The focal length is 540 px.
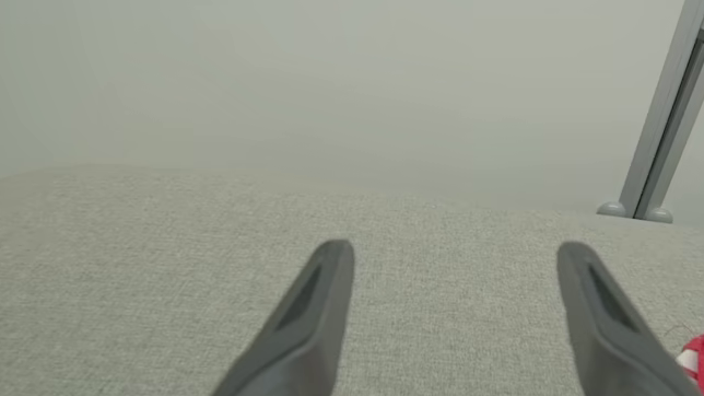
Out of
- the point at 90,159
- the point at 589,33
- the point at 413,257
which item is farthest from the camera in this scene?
the point at 90,159

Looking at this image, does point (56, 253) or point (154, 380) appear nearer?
point (154, 380)

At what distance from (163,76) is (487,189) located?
45.8 centimetres

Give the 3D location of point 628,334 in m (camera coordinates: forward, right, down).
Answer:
(0.071, 0.040, 0.020)

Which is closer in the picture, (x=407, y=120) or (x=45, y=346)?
(x=45, y=346)

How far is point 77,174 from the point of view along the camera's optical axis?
1.565ft

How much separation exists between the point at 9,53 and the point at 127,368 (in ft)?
2.278

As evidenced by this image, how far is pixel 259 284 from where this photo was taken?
1.071 ft

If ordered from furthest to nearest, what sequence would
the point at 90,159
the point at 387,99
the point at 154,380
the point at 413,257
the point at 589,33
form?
the point at 90,159 → the point at 387,99 → the point at 589,33 → the point at 413,257 → the point at 154,380

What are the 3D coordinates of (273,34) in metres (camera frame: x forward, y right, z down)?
(0.719, -0.094, -0.206)

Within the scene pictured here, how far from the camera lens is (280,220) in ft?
1.321

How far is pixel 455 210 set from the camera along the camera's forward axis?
421 millimetres

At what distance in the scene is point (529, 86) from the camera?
0.672 metres

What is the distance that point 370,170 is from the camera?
0.778 m

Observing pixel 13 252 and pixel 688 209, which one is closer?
pixel 13 252

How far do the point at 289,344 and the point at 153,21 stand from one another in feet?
2.447

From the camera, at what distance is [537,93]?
2.210ft

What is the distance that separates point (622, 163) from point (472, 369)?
0.548m

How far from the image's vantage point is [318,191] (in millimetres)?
447

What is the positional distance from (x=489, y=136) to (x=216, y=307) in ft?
1.643

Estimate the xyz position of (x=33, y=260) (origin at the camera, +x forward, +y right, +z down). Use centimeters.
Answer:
(35.7, -18.4, 3.7)

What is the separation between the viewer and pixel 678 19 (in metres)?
0.593

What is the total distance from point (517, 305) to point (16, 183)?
0.389m
